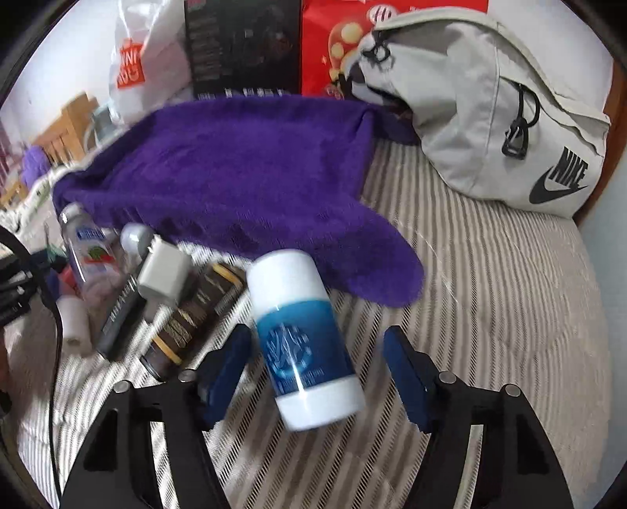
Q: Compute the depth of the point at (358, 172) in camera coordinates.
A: The camera is 14.6 centimetres from the point at (358, 172).
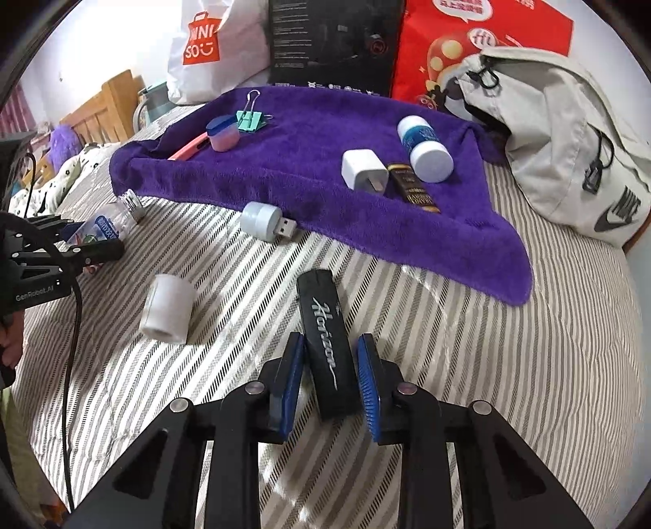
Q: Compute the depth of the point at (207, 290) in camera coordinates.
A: The camera is 14.1 centimetres from the point at (207, 290).
